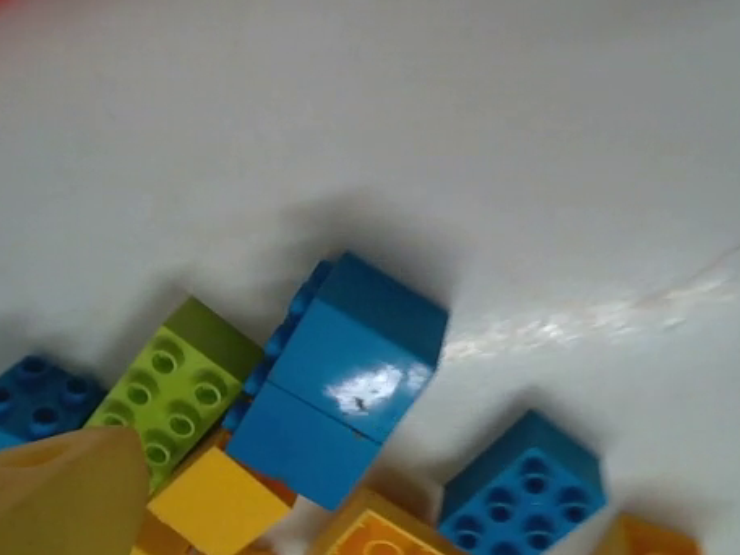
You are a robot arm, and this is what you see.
Is the small blue brick at 528,494 wider than 2 centimeters in width?
a: Yes
b: No
a: Yes
If the large blue brick at 339,372 had to go to where the lime green brick at 179,387 is, what would the move be in the camera's left/right, up/down and forward/back directions?
a: right 5 centimeters / down 1 centimeter / forward 2 centimeters
b: left 5 centimeters / down 1 centimeter / forward 2 centimeters
b: left 5 centimeters / down 1 centimeter / forward 2 centimeters
Up or down: where is the lime green brick at 179,387 in the image relative to the small blue brick at 528,494?
a: up
b: down
a: up
Given that the large blue brick at 339,372 won't move, must the small blue brick at 528,494 go left or right to reach it?
a: right
b: left
b: left
